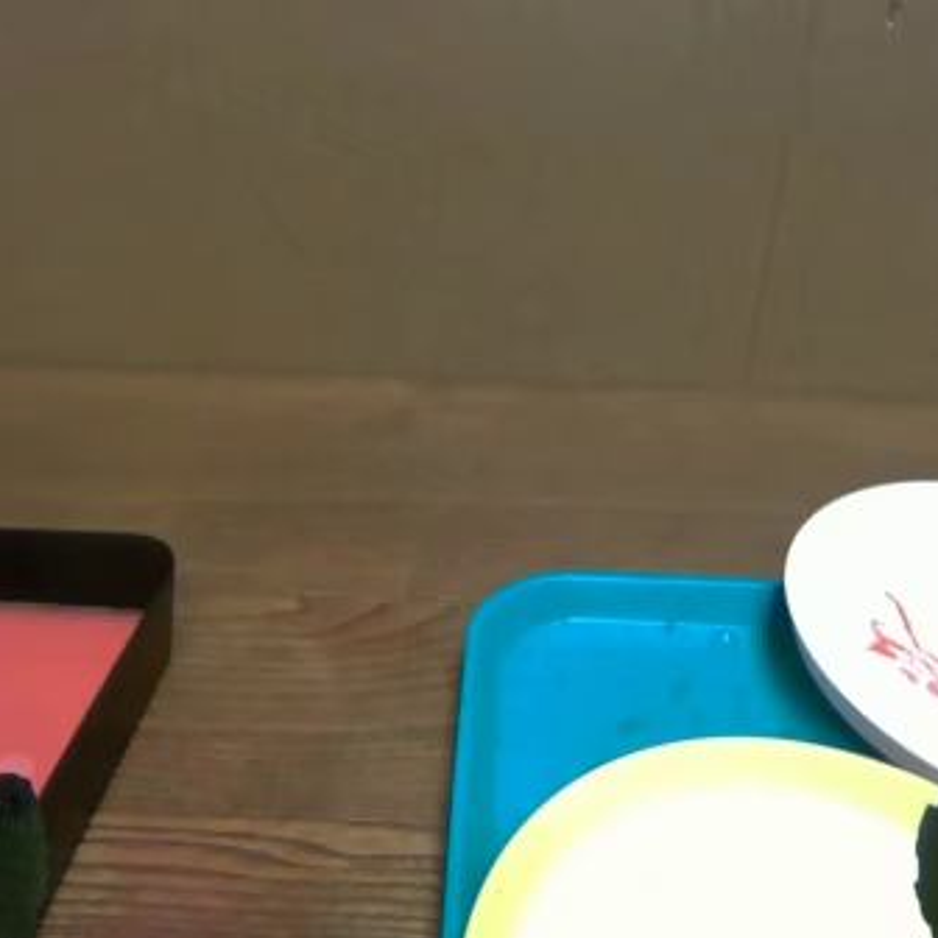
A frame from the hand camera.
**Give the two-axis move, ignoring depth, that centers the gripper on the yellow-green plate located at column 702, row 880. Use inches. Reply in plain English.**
2.6 inches right and 6.1 inches down to line up with the yellow-green plate located at column 702, row 880.

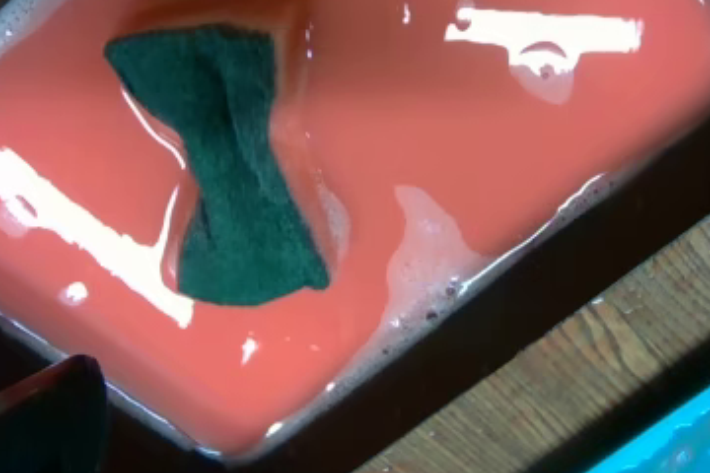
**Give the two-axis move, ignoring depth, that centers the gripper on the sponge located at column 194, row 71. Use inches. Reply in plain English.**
2.3 inches left and 0.8 inches up to line up with the sponge located at column 194, row 71.

